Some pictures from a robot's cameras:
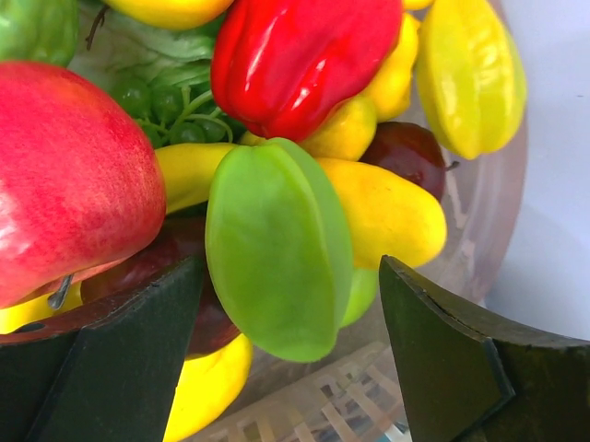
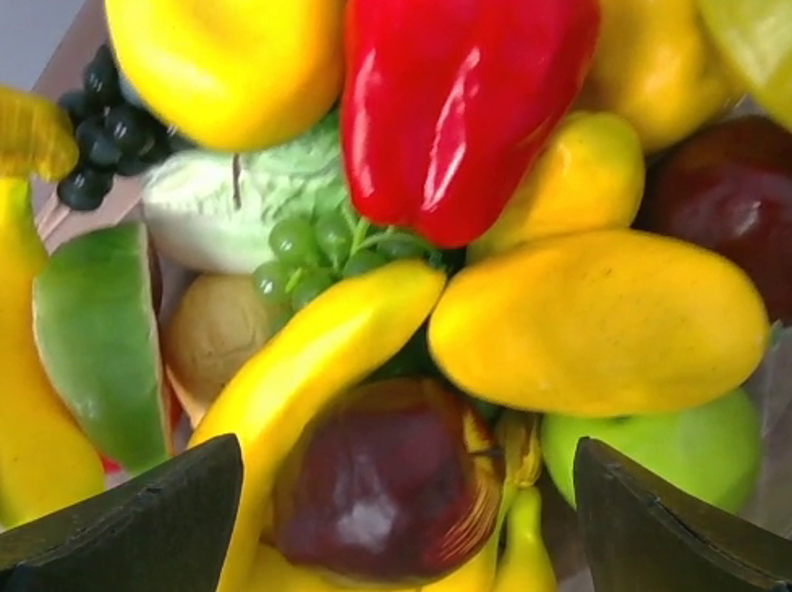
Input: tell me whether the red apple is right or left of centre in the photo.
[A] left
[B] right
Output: [B]
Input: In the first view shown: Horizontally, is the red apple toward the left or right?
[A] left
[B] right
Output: [A]
